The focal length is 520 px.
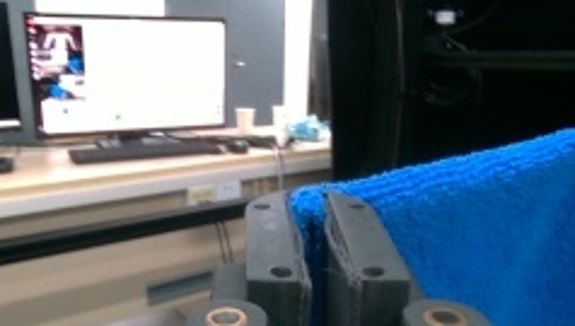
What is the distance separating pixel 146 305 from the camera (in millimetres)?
1398

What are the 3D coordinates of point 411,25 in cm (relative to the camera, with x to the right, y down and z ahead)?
(30.3, -33.7, 134.6)

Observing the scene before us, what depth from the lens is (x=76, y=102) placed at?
1.495m

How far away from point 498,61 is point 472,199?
3.990 ft

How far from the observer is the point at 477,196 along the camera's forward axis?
0.487 ft

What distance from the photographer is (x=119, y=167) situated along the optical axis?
136.9cm

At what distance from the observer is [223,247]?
5.004 ft

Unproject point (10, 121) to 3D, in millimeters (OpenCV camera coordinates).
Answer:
(-775, -116, 1422)

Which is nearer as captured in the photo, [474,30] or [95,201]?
[95,201]

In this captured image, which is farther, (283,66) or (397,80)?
(283,66)

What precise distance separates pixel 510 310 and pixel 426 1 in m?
1.296

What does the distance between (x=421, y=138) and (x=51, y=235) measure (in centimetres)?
97.0

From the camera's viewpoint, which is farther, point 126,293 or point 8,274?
point 126,293

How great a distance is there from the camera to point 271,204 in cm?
10.9

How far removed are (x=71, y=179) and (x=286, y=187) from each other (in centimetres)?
64.6

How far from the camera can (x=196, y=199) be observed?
1.403 metres

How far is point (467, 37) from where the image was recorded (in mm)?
1364

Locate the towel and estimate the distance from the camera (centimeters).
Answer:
(486, 245), 15.4 centimeters
